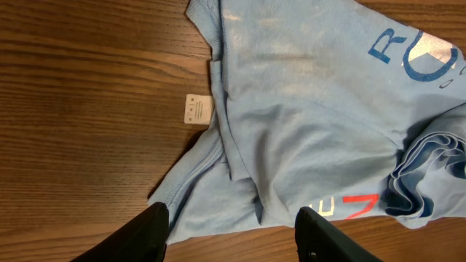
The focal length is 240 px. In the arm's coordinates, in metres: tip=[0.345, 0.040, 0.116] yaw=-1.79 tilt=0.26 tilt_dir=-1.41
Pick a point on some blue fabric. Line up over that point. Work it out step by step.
Blue fabric: at (337, 82)
Where the gripper would land: (199, 121)
Gap right in the image: about 0.134 m
Gap up in the image: about 0.030 m
Image right, in the arm's axes = (cos(yaw), sin(yaw)) = (cos(-1.79), sin(-1.79)) = (-0.217, -0.976)
Image up, in the arm's axes = (-sin(yaw), cos(yaw)) = (0.976, -0.217)
Move = gap right * image right + gap up * image up = 0.134 * (-0.217, -0.976) + 0.030 * (0.976, -0.217) = (0.000, -0.137) m
Target = tip + move = (0.345, 0.040) + (0.000, -0.137) = (0.345, -0.097) m
Length of the move = sqrt(0.000^2 + (-0.137)^2) = 0.137 m
Lined up to begin with (within 0.02 m)? 0.137 >= 0.02, so no
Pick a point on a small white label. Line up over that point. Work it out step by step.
Small white label: at (199, 102)
Where the gripper would land: (199, 121)
Gap right in the image: about 0.000 m
Gap up in the image: about 0.016 m
Image right, in the arm's axes = (cos(yaw), sin(yaw)) = (cos(-1.79), sin(-1.79)) = (-0.217, -0.976)
Image up, in the arm's axes = (-sin(yaw), cos(yaw)) = (0.976, -0.217)
Move = gap right * image right + gap up * image up = 0.000 * (-0.217, -0.976) + 0.016 * (0.976, -0.217) = (0.016, -0.003) m
Target = tip + move = (0.345, 0.040) + (0.016, -0.003) = (0.361, 0.037) m
Length of the move = sqrt(0.016^2 + (-0.003)^2) = 0.016 m
Lined up to begin with (within 0.02 m)? 0.016 < 0.02, so yes
